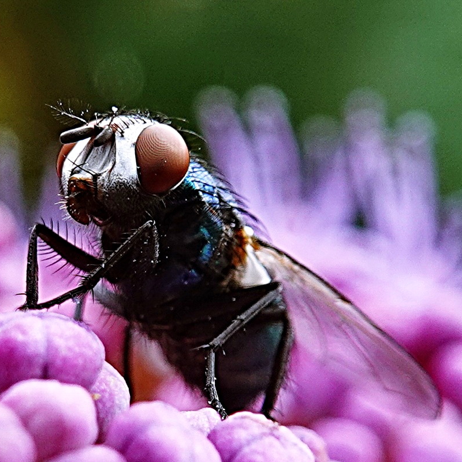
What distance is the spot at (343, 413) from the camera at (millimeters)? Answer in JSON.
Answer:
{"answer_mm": 49}
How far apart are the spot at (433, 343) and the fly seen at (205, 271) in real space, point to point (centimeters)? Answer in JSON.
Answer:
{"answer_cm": 1.2}
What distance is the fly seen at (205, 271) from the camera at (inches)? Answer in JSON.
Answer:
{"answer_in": 1.7}
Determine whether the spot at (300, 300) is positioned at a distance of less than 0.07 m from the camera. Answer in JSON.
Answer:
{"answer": true}
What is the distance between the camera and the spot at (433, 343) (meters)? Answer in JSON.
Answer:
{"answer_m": 0.053}
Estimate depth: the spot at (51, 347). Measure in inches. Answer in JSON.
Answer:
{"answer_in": 1.3}
